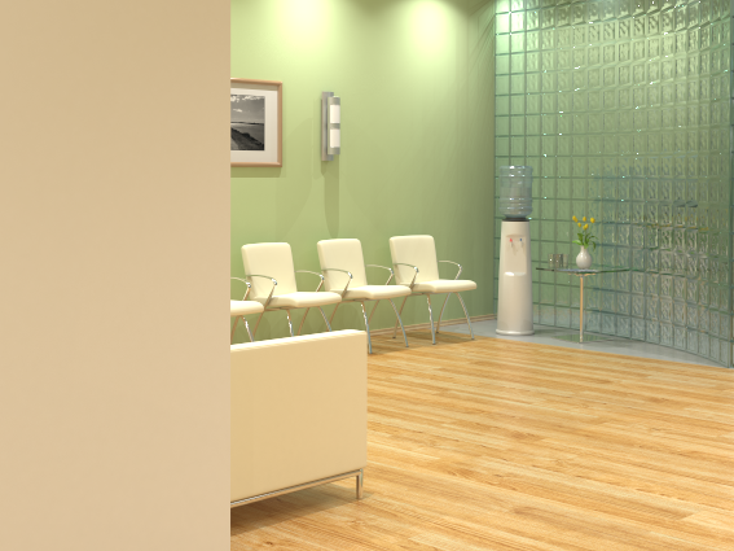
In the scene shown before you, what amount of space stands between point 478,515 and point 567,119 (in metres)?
6.20

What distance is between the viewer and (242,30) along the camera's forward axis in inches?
356

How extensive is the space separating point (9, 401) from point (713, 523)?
2838 mm

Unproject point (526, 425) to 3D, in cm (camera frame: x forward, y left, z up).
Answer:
(659, -91, -86)

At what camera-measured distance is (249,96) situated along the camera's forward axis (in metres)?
9.13

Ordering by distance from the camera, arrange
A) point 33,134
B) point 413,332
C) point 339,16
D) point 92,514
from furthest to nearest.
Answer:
1. point 413,332
2. point 339,16
3. point 92,514
4. point 33,134

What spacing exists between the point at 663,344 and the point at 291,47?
394 centimetres

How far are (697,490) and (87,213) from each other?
307 cm

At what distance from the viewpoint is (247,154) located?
9.17 meters

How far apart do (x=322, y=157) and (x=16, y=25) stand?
6235mm

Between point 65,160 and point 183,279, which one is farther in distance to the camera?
point 183,279

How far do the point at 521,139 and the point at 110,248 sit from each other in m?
7.63

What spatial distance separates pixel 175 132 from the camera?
3870 mm

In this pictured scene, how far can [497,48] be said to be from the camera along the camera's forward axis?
11067mm

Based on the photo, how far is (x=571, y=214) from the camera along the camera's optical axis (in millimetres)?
10465

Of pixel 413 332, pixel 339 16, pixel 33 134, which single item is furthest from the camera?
pixel 413 332

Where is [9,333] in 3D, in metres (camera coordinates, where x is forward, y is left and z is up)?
(3.53, 1.06, -0.17)

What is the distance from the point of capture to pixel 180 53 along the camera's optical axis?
386 centimetres

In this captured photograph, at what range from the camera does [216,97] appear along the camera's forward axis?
397cm

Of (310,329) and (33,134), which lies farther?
(310,329)

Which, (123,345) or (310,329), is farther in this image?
(310,329)

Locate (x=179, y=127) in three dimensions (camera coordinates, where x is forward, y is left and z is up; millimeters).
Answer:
(3878, 626, 496)

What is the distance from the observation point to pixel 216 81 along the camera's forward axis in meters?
3.97
